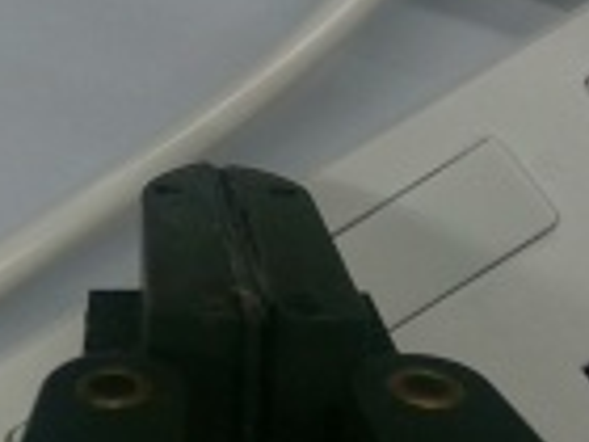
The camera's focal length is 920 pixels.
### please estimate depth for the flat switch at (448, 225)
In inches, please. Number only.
4.7

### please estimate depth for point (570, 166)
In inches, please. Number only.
4.9

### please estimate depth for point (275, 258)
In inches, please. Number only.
3.2

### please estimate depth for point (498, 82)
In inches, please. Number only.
5.0

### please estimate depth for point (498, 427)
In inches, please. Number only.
2.7

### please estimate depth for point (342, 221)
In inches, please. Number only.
4.7

